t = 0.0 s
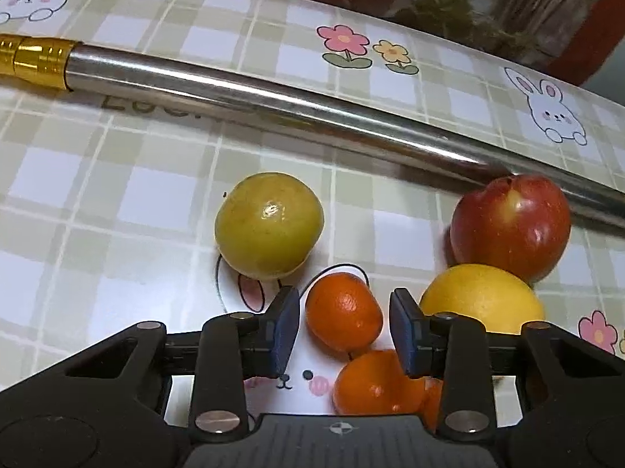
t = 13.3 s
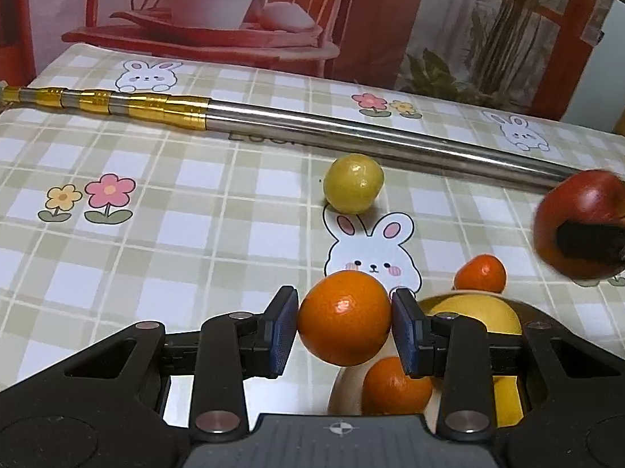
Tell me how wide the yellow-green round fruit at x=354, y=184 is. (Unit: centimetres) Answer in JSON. {"answer_cm": 4.0}
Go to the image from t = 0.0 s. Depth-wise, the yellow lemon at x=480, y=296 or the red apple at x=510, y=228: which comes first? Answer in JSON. {"answer": "yellow lemon"}
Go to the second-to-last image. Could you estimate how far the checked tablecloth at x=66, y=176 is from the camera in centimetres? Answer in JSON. {"answer_cm": 17.7}
